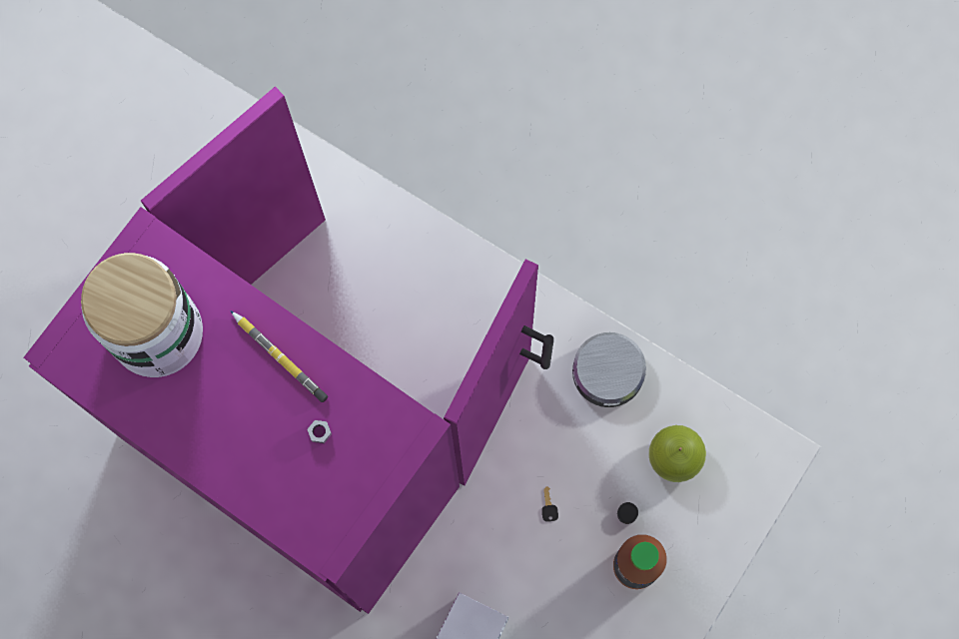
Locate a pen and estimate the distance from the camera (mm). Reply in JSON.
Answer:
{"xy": [280, 357], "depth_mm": 1746}

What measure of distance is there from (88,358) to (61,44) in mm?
682

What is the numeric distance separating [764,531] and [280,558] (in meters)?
0.564

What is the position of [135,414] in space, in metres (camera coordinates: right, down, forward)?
(-0.322, 0.089, 1.744)

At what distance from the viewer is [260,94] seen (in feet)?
10.639

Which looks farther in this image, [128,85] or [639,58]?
[639,58]

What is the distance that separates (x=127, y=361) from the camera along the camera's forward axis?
1683 mm

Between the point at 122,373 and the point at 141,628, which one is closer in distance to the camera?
the point at 122,373

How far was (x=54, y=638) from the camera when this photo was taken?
2148 mm

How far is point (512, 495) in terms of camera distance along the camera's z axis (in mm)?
2179

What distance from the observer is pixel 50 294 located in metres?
2.236

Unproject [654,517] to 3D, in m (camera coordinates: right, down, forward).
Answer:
(0.204, 0.231, 2.172)

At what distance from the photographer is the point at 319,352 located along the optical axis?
5.759ft

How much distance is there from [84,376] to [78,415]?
1.532 feet

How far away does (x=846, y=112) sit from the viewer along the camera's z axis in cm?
322.7

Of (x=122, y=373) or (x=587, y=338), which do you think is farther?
(x=587, y=338)

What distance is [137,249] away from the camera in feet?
5.835

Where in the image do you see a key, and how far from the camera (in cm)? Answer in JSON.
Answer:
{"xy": [548, 507], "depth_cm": 217.2}

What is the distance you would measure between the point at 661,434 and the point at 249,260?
0.516 metres
